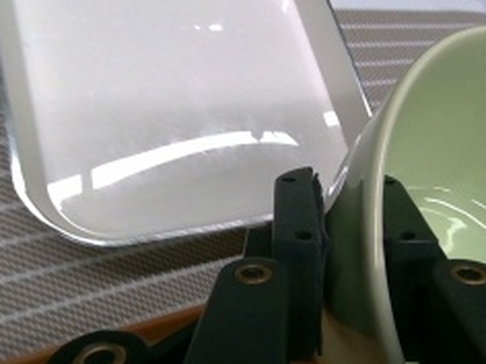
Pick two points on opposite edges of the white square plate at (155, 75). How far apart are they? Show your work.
Real span ≈ 15.1 cm
Edges: (7, 110), (350, 61)
Span in pixels = √((350 − 7)² + (110 − 61)²) = 346 px
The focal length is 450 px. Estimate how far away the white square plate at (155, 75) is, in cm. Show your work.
Distance = focal length × real span ÷ span in pixels = 450 × 15.1 ÷ 346 = 19.6 cm
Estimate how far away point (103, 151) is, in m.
0.173
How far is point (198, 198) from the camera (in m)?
0.183
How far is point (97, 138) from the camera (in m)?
0.174
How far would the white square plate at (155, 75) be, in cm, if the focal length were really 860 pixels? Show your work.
Distance = focal length × real span ÷ span in pixels = 860 × 15.1 ÷ 346 = 37.5 cm
